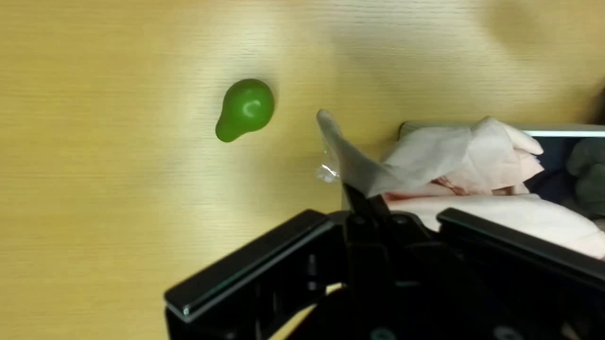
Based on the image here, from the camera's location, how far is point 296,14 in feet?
1.492

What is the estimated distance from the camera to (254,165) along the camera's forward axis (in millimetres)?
506

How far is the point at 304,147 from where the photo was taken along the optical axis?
1.659 feet

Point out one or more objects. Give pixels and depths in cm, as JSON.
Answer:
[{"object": "pear", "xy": [247, 107], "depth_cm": 42.0}]

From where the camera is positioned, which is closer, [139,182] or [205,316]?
[205,316]

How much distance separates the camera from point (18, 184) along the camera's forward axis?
481 millimetres

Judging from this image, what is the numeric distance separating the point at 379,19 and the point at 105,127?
1.309 feet

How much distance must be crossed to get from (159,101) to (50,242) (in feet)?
0.875

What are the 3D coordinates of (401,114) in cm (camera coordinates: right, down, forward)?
(14.3, -8.1, 50.5)

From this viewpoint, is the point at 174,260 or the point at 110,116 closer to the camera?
the point at 110,116

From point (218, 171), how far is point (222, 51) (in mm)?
166

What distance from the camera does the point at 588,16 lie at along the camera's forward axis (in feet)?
1.625

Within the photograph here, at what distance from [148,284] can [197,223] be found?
0.129m

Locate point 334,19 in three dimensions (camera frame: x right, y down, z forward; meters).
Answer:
(0.042, -0.202, 0.461)

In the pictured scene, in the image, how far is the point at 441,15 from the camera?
474 mm

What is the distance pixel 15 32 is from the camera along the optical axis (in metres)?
0.435

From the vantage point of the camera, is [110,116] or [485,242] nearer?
[485,242]

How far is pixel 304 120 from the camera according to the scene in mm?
494
